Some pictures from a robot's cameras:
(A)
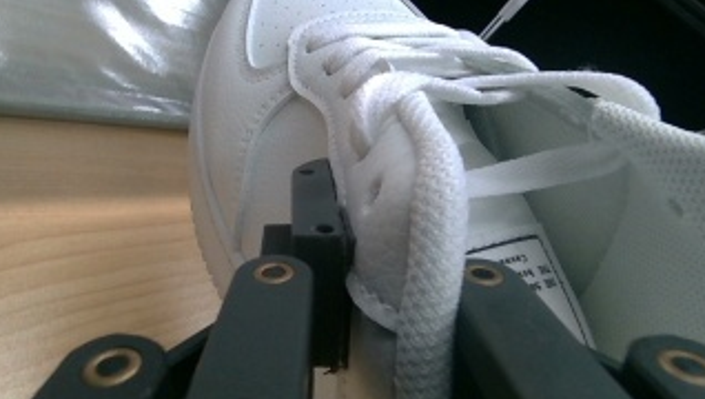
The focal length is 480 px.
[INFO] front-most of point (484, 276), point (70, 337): point (484, 276)
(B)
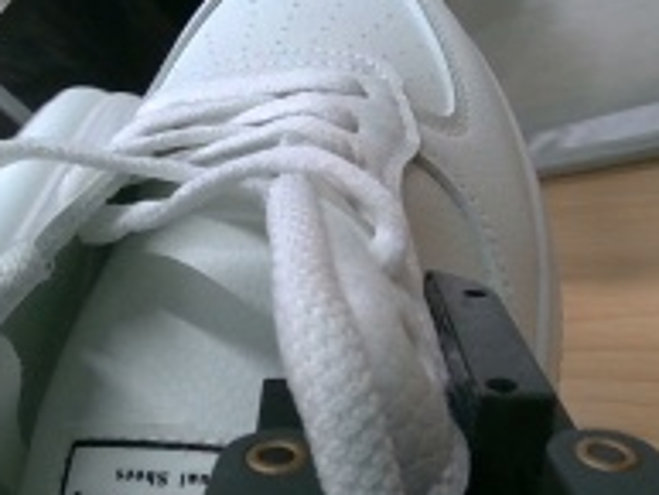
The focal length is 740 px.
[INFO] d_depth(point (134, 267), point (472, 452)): 6.1 cm
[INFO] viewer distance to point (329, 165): 11.7 cm
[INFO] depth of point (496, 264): 16.1 cm
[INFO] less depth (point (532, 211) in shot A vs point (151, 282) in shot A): point (532, 211) in shot A
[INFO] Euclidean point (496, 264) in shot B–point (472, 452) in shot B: 9.0 cm
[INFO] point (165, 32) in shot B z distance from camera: 156.2 cm
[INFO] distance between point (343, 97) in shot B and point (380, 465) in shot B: 10.2 cm
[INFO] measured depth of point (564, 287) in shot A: 11.8 cm
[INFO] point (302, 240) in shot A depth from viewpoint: 8.4 cm
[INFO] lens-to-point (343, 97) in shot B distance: 15.6 cm
